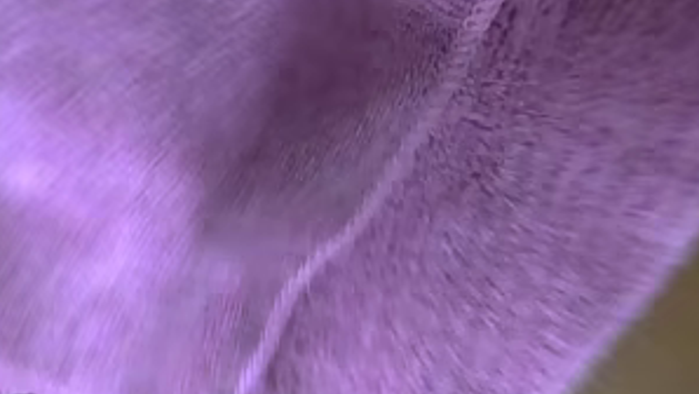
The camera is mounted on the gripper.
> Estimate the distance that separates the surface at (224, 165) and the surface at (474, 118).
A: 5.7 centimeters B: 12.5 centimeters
A
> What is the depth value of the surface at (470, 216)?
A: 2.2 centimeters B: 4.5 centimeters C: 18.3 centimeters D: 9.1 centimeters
C
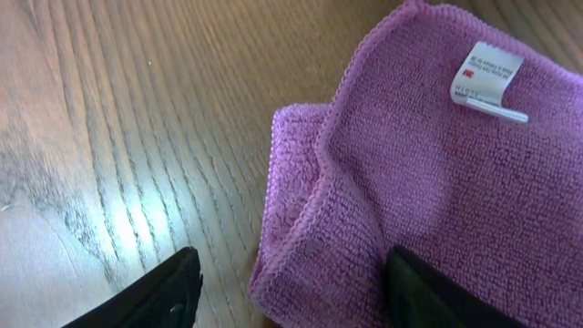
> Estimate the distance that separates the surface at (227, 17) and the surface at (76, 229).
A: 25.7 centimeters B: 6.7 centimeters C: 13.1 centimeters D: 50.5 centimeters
C
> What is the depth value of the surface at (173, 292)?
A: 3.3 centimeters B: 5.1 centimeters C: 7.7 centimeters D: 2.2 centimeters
C
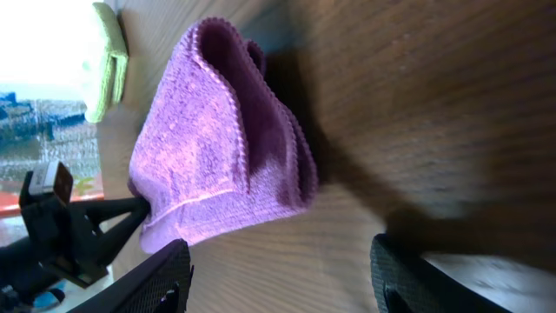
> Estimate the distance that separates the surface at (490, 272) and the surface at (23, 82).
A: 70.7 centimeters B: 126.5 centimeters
B
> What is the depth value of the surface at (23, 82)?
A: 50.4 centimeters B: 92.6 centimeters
B
